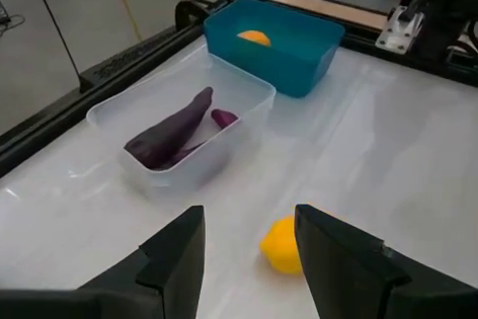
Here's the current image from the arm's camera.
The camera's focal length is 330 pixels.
Next target the yellow fruit at (279, 248): what gripper-frame move gets the fingertips there?
Answer: right by 4.2 cm; down by 10.5 cm; forward by 14.3 cm
camera image wise should i go up or down to be aiming at the teal basket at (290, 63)
Answer: up
Relative to my gripper, is the purple eggplant at (161, 140) on the left or the right?
Answer: left
Give the horizontal offset in the image from the fingertips to the teal basket.
Answer: right by 8.6 cm
How far forward until the jaws are level with the teal basket?
Answer: approximately 36.5 cm
